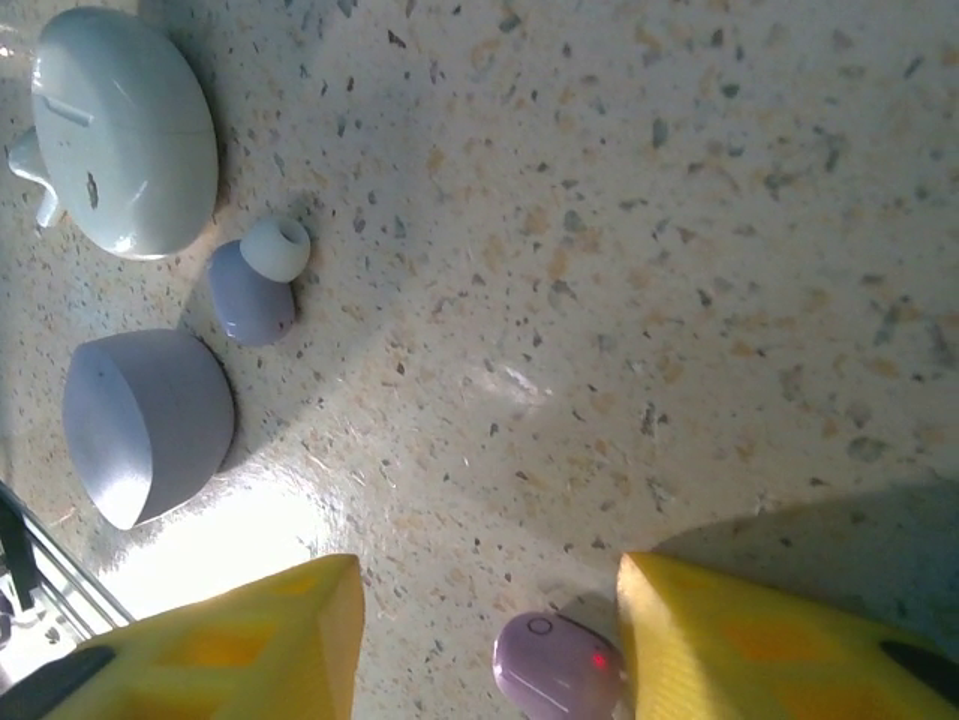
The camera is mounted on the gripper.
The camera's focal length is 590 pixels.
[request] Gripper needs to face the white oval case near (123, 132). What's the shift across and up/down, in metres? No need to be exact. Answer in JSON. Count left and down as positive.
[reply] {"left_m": 0.07, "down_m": -0.06}
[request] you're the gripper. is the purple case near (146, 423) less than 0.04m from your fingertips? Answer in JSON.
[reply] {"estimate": false}
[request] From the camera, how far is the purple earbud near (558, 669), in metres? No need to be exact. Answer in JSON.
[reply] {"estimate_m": 0.09}
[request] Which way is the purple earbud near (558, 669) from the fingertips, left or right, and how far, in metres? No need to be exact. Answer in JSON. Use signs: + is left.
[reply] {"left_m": -0.01}
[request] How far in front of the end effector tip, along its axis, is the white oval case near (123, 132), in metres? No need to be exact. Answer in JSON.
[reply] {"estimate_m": 0.05}
